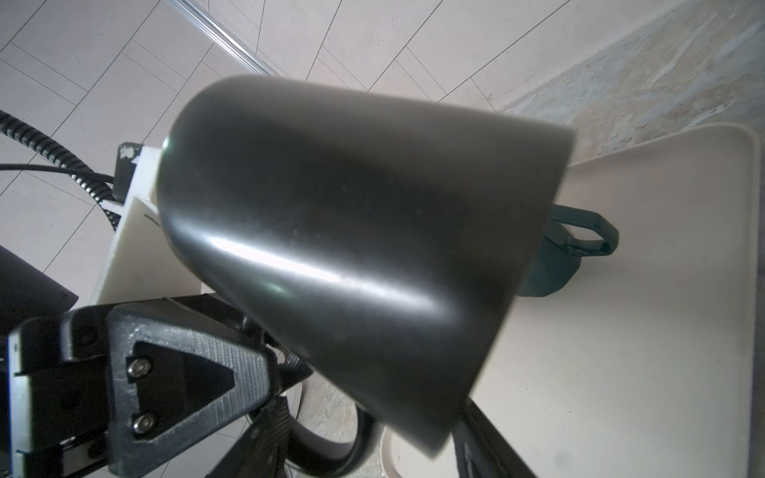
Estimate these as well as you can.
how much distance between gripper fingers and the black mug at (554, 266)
24.2 centimetres
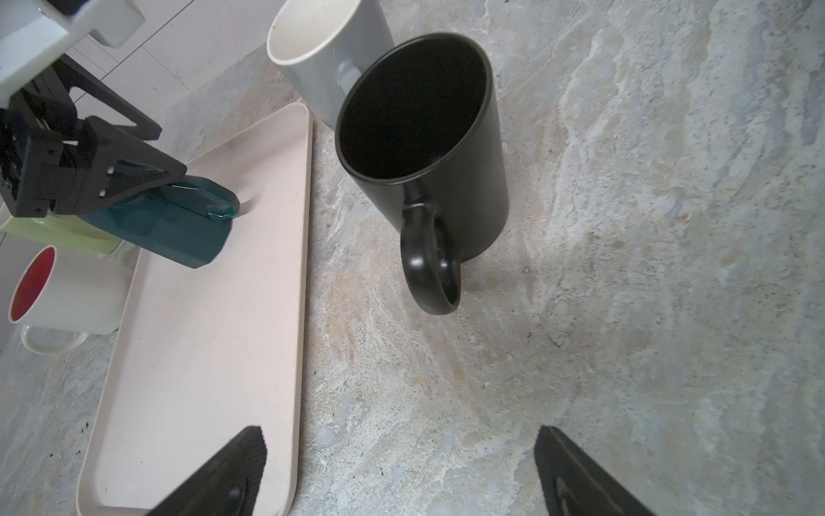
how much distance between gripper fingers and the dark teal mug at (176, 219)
31.2 centimetres
